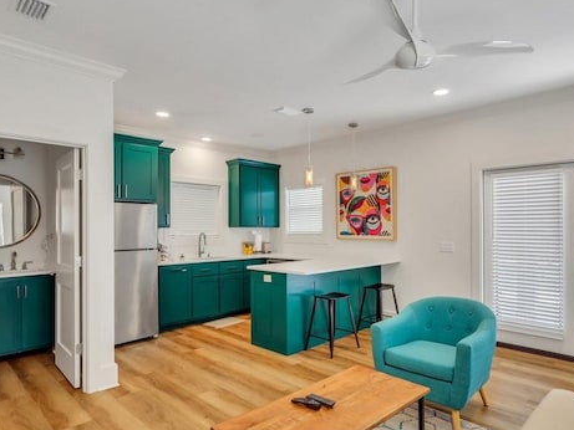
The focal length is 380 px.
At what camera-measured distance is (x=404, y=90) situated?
12.5 feet

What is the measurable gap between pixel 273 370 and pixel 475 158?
10.6 ft

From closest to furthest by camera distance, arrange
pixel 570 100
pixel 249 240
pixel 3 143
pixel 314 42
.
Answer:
1. pixel 314 42
2. pixel 570 100
3. pixel 3 143
4. pixel 249 240

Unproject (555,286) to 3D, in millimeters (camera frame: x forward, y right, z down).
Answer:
(3776, 2800, 744)

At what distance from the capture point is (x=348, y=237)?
568cm

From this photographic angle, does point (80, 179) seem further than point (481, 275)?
No

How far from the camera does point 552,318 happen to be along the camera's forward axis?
3.78 metres

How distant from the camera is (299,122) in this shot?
503cm

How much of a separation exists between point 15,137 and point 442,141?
14.0 ft

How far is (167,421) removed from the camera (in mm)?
2719

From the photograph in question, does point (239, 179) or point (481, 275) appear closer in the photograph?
point (481, 275)

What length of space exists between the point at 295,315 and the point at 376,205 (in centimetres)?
207

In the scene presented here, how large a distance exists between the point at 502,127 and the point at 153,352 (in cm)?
458

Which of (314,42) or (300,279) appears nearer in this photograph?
(314,42)

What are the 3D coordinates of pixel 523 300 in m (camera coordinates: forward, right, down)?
(4.00, 2.60, 0.94)

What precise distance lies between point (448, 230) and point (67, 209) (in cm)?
408

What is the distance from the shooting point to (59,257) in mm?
3925

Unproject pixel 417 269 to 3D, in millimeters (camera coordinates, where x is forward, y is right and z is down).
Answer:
(4875, 1713, 709)

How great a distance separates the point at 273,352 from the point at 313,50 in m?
3.01

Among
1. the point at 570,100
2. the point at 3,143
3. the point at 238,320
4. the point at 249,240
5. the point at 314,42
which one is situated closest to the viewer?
the point at 314,42

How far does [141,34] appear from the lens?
279cm

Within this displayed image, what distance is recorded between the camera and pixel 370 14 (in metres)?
2.45

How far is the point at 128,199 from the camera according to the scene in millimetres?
4650
